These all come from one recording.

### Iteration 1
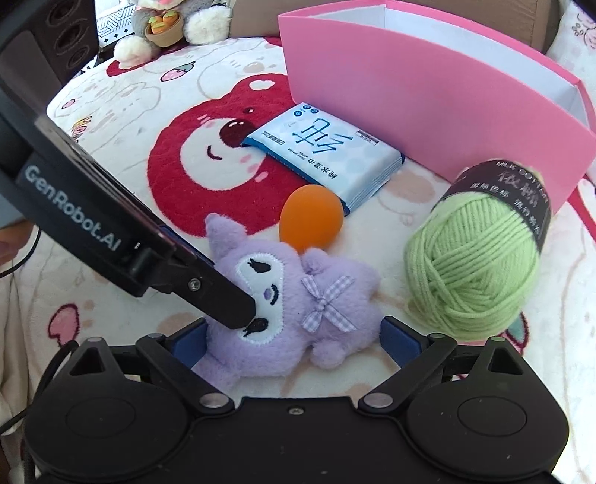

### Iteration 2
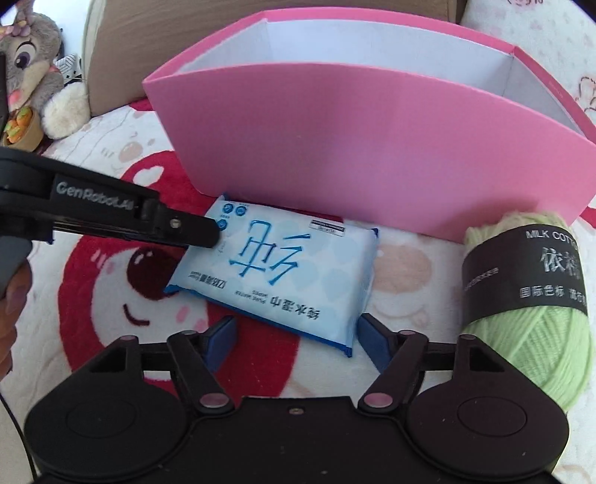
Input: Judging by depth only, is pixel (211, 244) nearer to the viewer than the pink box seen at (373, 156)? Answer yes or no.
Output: no
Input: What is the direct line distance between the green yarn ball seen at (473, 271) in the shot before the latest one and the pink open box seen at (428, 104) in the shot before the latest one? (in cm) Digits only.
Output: 13.6
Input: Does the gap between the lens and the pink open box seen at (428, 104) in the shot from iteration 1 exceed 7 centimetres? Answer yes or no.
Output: yes
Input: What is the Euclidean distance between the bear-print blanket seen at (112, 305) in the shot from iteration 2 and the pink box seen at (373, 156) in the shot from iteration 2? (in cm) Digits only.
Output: 19.9
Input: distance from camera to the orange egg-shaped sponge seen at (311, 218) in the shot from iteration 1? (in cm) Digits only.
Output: 16.5
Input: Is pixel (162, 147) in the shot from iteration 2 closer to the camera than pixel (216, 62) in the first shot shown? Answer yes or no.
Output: yes
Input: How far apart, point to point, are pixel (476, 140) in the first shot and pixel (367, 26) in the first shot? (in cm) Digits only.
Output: 11.5
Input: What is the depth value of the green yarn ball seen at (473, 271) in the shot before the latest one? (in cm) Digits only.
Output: 10.2
